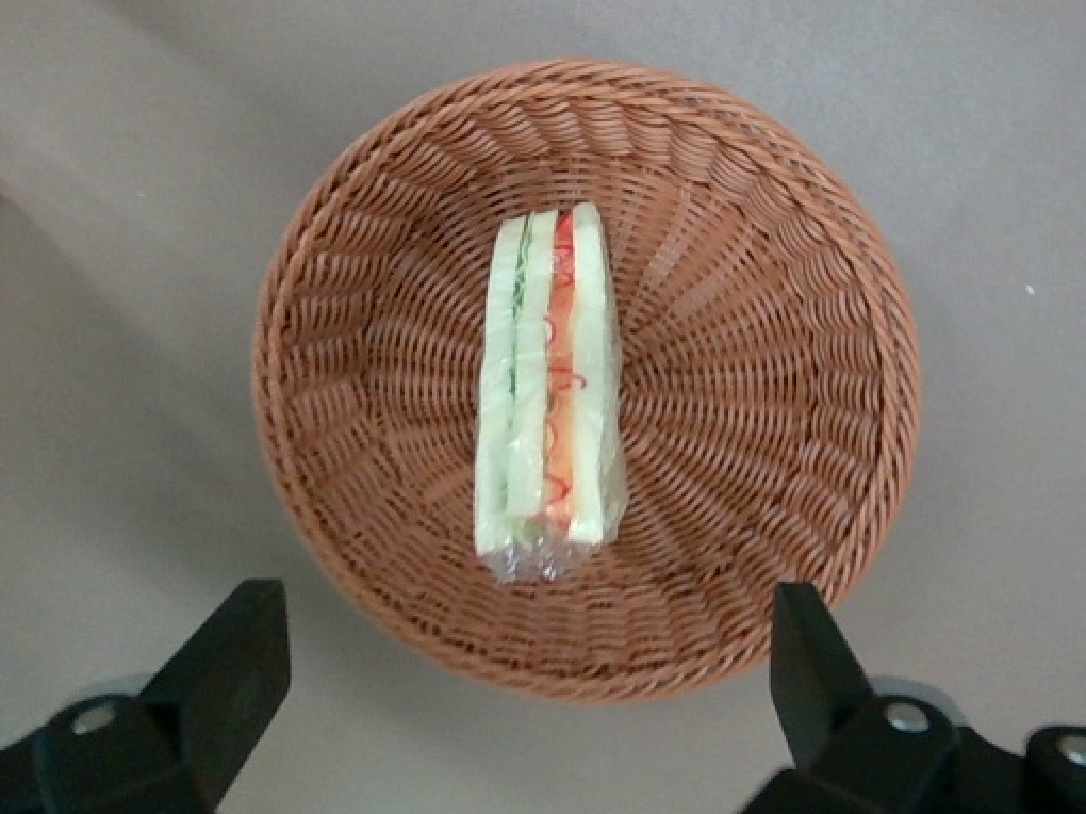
### Tell me how wide the pale bread faces @ [544, 391] is. I need it in cm.
5.4 cm

### So how far away from us is the pale bread faces @ [544, 391] in this picture in cm?
31.6 cm

### Estimate the actual length of the pale bread faces @ [544, 391]. I need it in cm.
15.5 cm

